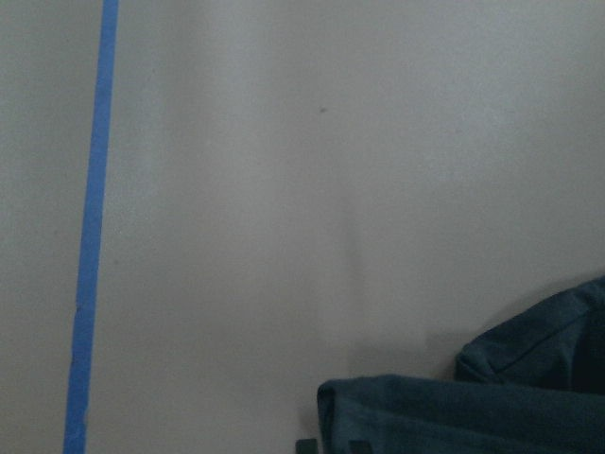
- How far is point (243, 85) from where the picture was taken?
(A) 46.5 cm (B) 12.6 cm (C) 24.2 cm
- (C) 24.2 cm
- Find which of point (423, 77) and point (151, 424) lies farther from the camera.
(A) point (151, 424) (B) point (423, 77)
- (B) point (423, 77)
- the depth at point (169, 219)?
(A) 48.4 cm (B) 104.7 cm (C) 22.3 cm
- (C) 22.3 cm
